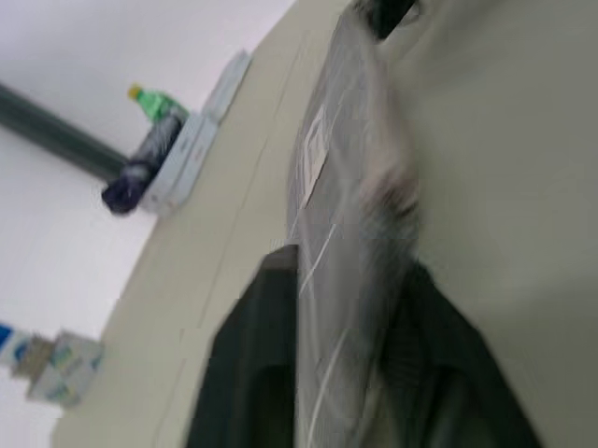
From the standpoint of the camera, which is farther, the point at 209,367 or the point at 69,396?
the point at 69,396

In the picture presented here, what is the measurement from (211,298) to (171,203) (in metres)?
0.317

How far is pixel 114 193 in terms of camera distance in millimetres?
541

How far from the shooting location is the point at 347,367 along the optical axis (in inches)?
2.75

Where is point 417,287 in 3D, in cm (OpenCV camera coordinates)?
(2.2, 1.2, 7.0)

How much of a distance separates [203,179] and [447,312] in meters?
0.503

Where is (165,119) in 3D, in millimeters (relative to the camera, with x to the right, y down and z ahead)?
(-231, -186, 647)

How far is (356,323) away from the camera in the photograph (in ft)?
0.221

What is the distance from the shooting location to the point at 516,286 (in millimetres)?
107

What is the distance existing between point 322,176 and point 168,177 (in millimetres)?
494

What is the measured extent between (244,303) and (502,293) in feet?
0.265

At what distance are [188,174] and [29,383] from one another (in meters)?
0.344

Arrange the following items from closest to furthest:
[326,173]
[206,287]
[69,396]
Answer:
[326,173] < [206,287] < [69,396]

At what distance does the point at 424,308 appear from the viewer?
66 millimetres

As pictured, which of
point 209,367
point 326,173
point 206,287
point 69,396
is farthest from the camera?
point 69,396

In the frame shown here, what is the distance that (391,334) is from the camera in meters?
0.069

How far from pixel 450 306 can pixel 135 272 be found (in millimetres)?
612

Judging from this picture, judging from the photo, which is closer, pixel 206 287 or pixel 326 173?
pixel 326 173

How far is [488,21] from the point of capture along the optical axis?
183 mm

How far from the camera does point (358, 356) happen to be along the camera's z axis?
0.069 m

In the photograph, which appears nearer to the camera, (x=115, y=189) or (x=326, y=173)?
(x=326, y=173)

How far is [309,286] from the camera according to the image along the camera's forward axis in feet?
0.238

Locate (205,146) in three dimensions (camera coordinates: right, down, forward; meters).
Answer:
(-0.153, -0.131, 0.613)
